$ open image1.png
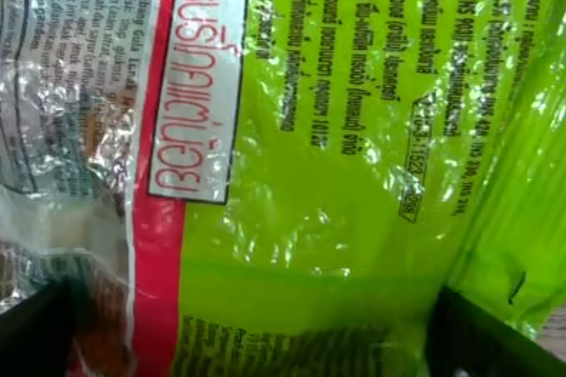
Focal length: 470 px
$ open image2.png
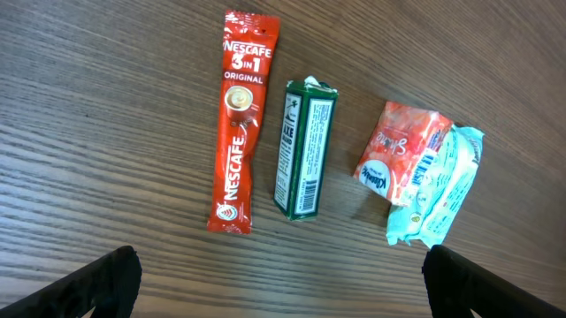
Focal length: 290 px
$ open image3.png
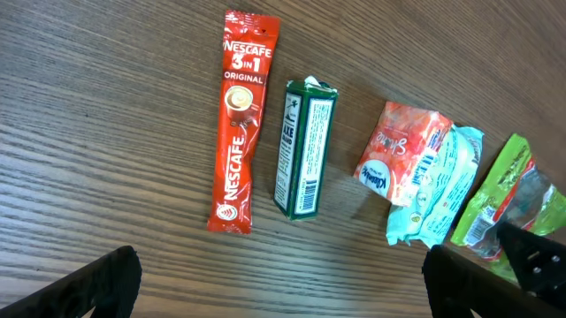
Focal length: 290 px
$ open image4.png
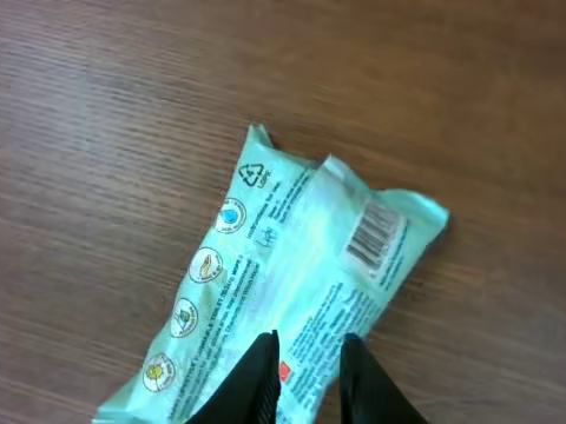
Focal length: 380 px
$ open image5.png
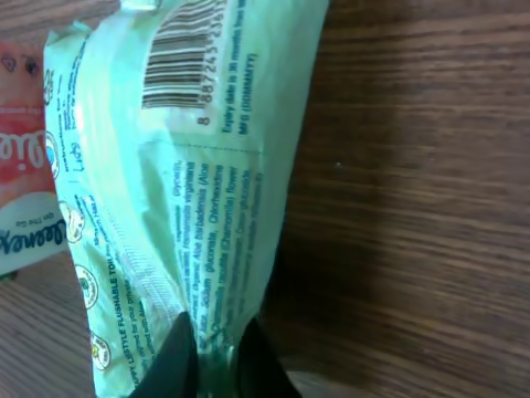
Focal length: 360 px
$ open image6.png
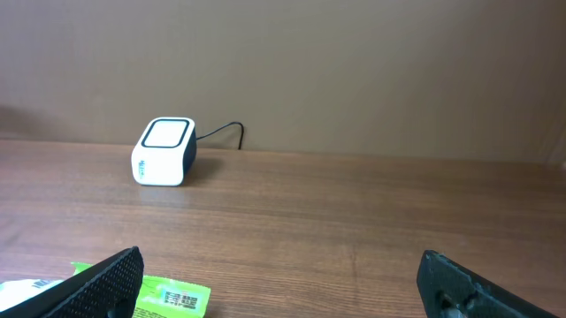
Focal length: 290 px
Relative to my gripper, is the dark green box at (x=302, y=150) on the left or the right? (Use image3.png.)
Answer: right
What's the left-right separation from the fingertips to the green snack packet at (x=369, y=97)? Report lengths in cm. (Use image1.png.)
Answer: right by 1.8 cm
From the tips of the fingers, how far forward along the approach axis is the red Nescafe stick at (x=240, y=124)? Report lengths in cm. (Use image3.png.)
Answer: 11.3 cm
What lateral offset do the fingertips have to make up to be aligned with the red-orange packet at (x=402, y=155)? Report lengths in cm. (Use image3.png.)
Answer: right by 8.9 cm
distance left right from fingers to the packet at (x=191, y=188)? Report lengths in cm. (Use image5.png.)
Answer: left by 0.5 cm
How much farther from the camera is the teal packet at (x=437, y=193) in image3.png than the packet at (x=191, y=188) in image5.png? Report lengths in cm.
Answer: 18.9 cm
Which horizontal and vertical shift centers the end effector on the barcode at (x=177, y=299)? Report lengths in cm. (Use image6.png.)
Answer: left by 9.7 cm, then down by 16.0 cm
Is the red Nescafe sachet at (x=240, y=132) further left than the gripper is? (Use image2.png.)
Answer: yes
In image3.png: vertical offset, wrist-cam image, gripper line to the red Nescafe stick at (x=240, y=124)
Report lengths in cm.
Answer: up by 0.9 cm
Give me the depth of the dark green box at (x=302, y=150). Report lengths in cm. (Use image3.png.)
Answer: 19.2 cm
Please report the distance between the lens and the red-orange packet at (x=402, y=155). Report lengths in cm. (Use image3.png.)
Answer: 21.3 cm
